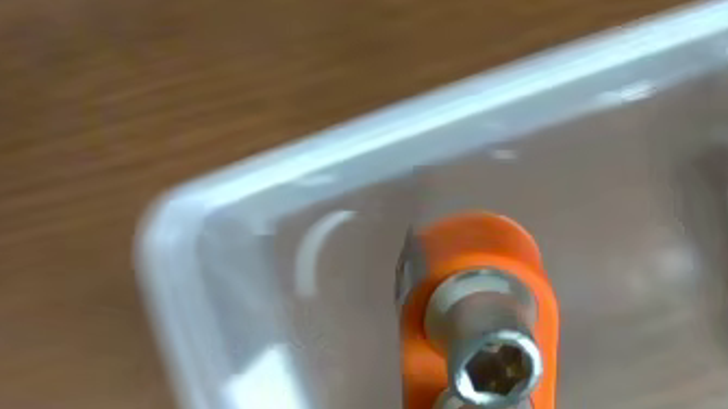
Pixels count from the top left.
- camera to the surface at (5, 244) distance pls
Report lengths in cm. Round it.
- around 31 cm
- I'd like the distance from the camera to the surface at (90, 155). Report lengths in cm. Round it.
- around 31 cm
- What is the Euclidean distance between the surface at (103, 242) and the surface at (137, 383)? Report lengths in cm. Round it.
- around 6 cm
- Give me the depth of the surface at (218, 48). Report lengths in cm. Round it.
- around 30 cm
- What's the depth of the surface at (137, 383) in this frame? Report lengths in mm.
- around 307 mm
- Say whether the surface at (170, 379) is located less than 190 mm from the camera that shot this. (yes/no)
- no
